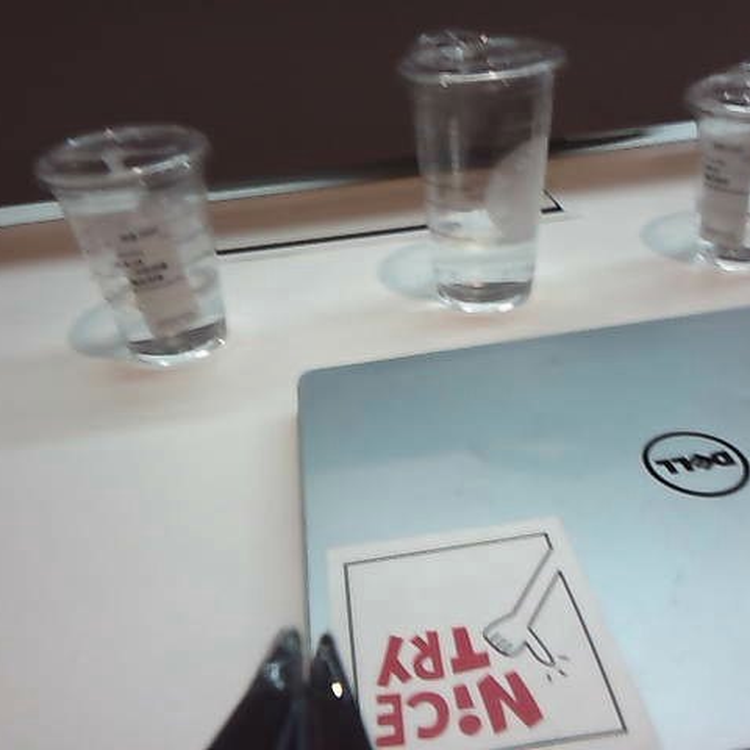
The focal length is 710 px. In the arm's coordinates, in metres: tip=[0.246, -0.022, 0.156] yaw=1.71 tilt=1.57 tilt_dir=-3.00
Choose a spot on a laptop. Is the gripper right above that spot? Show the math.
Laptop: at (616, 517)
Where the gripper would land: below the image
Error right in the image ~ 0.088 m
Error up in the image ~ 0.149 m
Image right, in the arm's axes = (cos(yaw), sin(yaw)) = (cos(1.71), sin(1.71)) = (-0.139, 0.990)
Image up, in the arm's axes = (-sin(yaw), cos(yaw)) = (-0.990, -0.139)
Move = error right * image right + error up * image up = 0.088 * (-0.139, 0.990) + 0.149 * (-0.990, -0.139) = (-0.160, 0.066) m
New position = tip + move = (0.246, -0.022) + (-0.160, 0.066) = (0.086, 0.044) m
Distance to move = sqrt((-0.160)**2 + 0.066**2) = 0.173 m
Lined up (within 0.02 m)? 0.173 >= 0.02, so no
